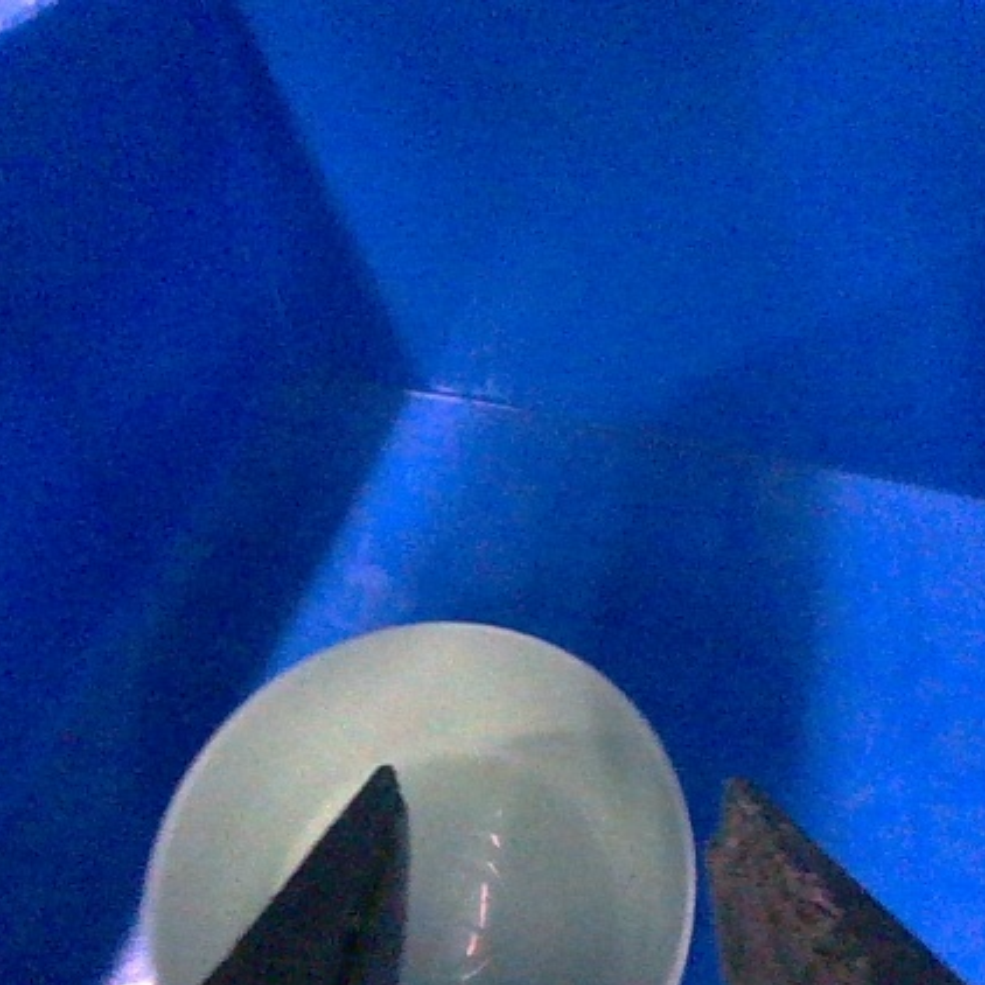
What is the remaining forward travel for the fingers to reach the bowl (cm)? 10.1 centimeters.
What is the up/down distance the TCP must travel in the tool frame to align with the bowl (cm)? 11.0 centimeters down.
